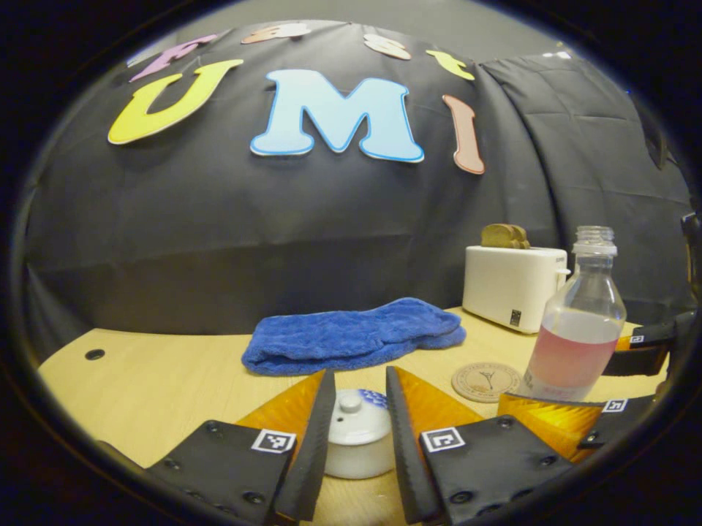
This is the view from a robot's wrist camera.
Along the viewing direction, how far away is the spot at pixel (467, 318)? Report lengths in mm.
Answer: Approx. 474 mm.
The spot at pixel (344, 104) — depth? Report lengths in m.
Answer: Approx. 0.427 m.
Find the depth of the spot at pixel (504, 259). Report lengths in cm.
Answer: Approx. 37.5 cm.
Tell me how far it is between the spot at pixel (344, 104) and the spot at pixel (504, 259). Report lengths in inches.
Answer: Approx. 20.4 in.
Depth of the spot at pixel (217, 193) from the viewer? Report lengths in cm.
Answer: Approx. 37.6 cm.
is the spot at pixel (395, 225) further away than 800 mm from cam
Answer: No.
